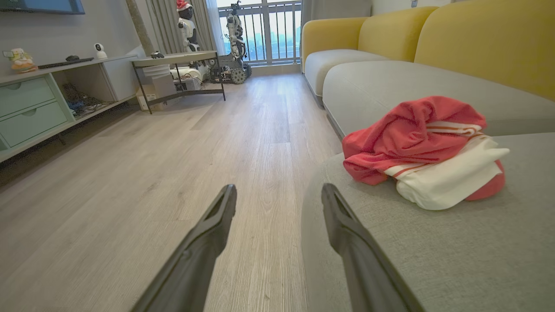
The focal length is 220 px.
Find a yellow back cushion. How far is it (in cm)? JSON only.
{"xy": [488, 37], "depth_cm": 86.3}
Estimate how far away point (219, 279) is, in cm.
57.9
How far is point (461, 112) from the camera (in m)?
0.25
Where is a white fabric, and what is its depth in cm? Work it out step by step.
Pixel: (436, 186)
Edges: (447, 159), (466, 197)
Size in pixels = √((466 - 447)² + (197 - 159)²) = 42 px
True size ≈ 4.5 cm
Depth = focal length × true size / size in pixels = 220 × 4.5 / 42 = 23.6 cm
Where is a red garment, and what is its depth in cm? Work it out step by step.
Pixel: (397, 142)
Edges: (400, 103), (421, 163)
Size in pixels = √((421 - 400)² + (163 - 103)²) = 64 px
True size ≈ 7.5 cm
Depth = focal length × true size / size in pixels = 220 × 7.5 / 64 = 25.8 cm
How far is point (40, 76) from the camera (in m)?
1.22
